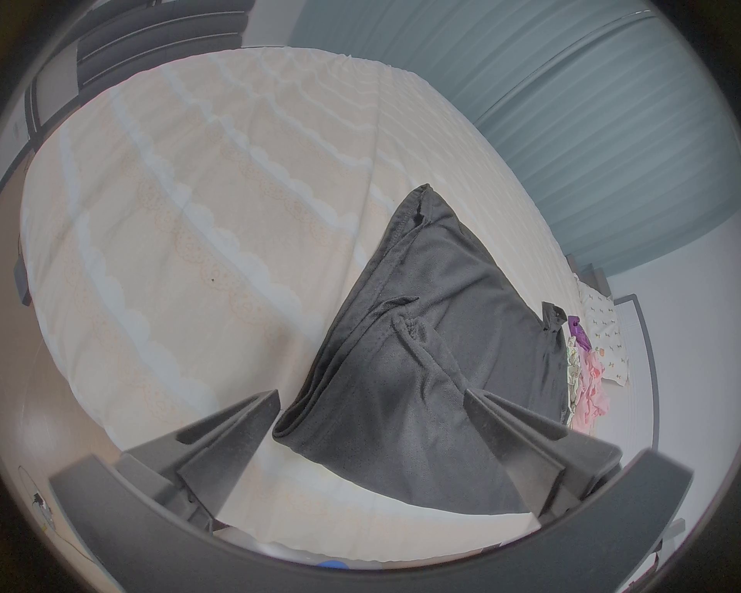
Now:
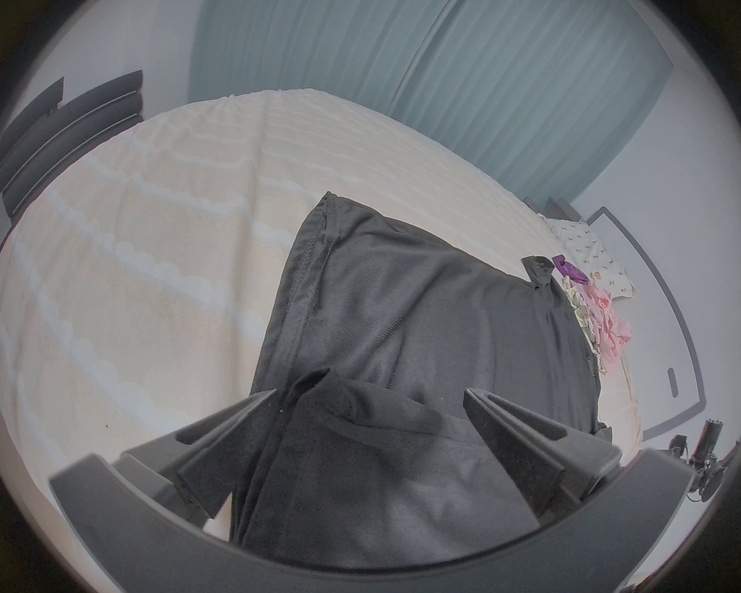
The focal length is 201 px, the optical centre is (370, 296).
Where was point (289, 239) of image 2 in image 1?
[392, 207]
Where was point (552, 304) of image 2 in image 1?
[552, 348]
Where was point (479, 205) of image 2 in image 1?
[526, 242]
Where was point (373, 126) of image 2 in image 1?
[462, 134]
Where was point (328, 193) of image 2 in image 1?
[427, 185]
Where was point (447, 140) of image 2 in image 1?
[520, 171]
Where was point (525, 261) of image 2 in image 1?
[544, 304]
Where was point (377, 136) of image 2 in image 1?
[464, 146]
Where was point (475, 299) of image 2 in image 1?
[498, 309]
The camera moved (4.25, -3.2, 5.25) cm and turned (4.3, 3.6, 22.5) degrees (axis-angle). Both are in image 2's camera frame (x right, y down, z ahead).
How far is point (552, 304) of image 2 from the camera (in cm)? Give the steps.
In image 1: (552, 348)
Lens distortion: too large to triangulate
Depth by eye ~ 30.7 cm
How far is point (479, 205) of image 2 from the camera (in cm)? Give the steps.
In image 1: (526, 242)
Lens distortion: too large to triangulate
Depth by eye ~ 44.4 cm
